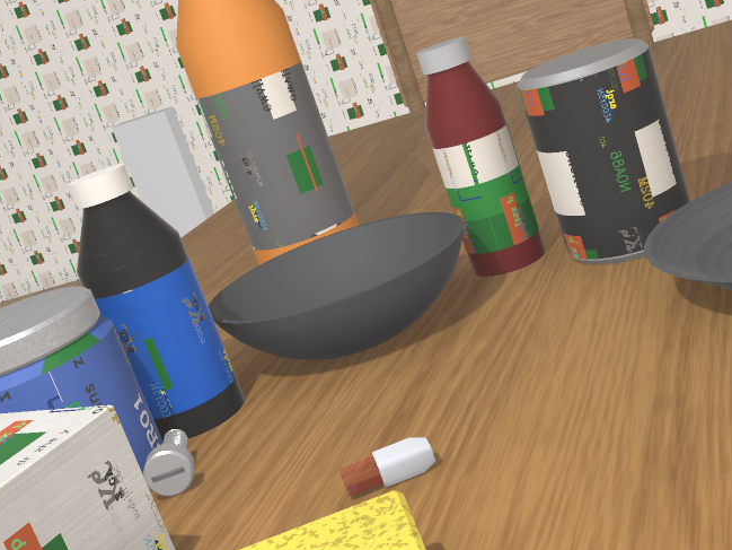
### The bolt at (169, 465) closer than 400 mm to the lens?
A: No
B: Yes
A

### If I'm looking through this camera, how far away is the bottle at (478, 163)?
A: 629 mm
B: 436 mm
A

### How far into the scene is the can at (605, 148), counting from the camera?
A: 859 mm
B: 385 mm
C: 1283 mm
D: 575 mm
D

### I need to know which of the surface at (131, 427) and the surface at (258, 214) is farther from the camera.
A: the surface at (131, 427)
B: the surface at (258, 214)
B

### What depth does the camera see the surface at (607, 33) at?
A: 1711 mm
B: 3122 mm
A

